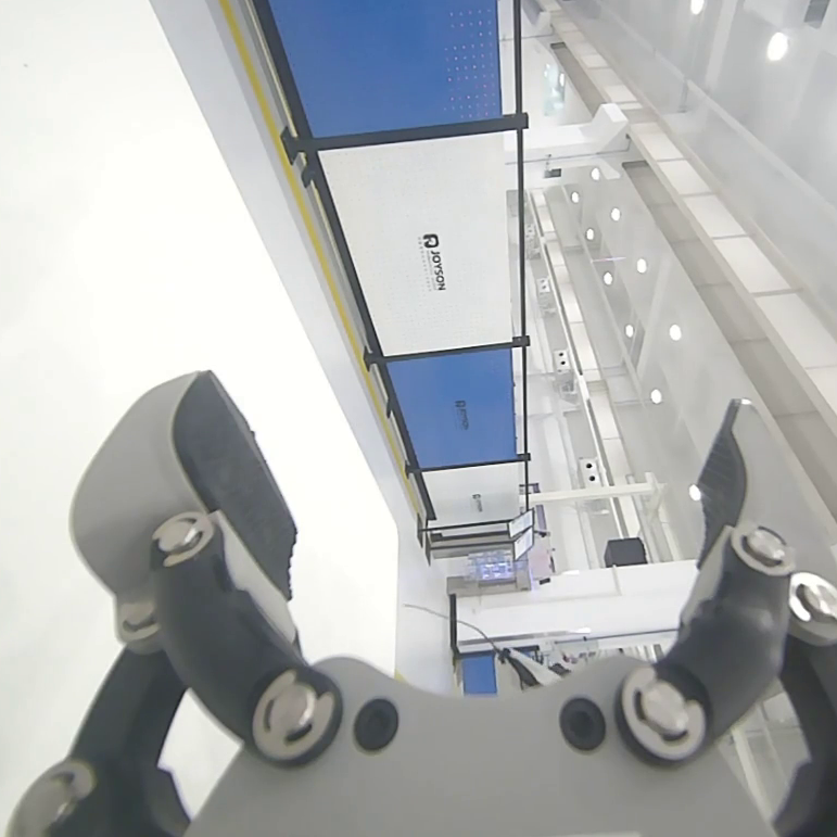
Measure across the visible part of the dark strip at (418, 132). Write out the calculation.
Actual size ≈ 82.4 cm
Edges: (297, 146), (527, 120)
Size in the image = √((527 - 297)² + (146 - 120)²) = 231 px
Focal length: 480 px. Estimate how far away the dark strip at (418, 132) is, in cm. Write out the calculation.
Depth = focal length · actual size / size in the image = 480 · 82.4 / 231 = 171.2 cm
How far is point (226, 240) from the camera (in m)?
0.396
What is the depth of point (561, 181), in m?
6.156
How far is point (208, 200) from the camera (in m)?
0.371
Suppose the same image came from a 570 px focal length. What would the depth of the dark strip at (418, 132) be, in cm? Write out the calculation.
Depth = focal length · actual size / size in the image = 570 · 82.4 / 231 = 203.3 cm
